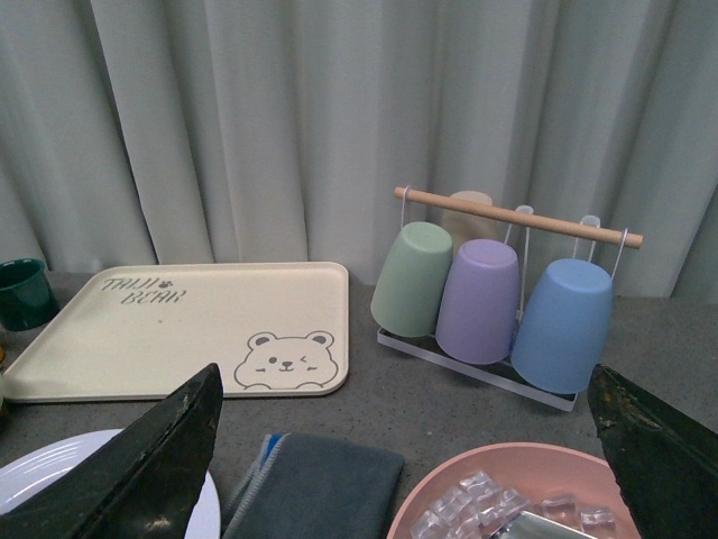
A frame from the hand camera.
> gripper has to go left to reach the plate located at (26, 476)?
Yes.
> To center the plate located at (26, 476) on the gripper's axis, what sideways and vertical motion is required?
Left: 29 centimeters, then down: 26 centimeters.
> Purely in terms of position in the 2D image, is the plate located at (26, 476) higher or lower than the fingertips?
Lower.
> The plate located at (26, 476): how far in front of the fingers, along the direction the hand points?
~16 centimeters.
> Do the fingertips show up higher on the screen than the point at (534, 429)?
Yes.
